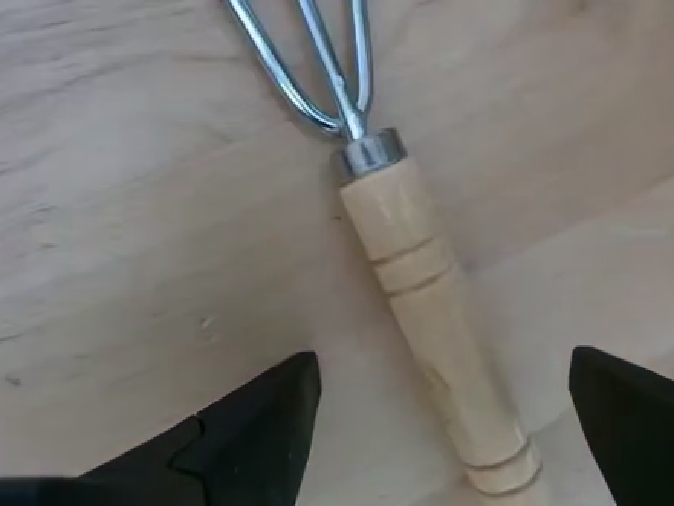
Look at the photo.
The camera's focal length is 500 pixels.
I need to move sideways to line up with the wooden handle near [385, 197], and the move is 0.4 in to the left.
